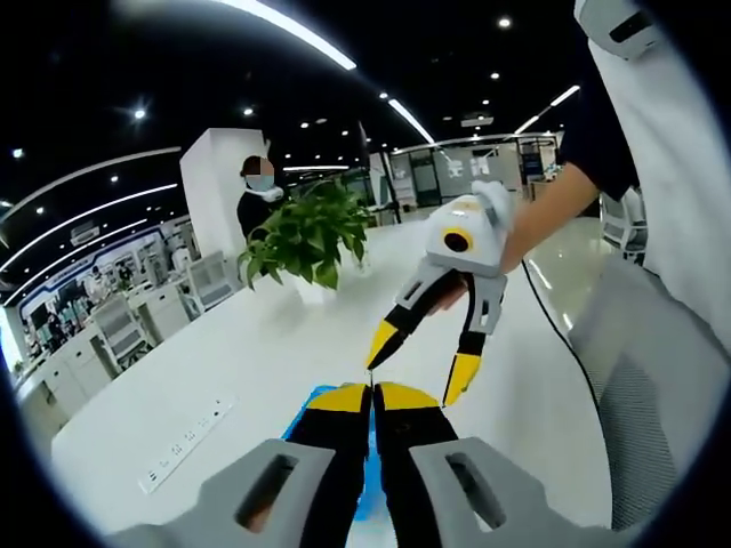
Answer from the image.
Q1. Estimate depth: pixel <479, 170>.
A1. 505.1 centimetres

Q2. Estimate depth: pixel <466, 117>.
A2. 439.4 centimetres

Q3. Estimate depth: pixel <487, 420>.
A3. 23.6 centimetres

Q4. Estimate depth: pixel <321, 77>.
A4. 235.6 centimetres

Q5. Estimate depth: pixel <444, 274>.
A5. 23.6 centimetres

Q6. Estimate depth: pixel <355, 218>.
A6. 63.1 centimetres

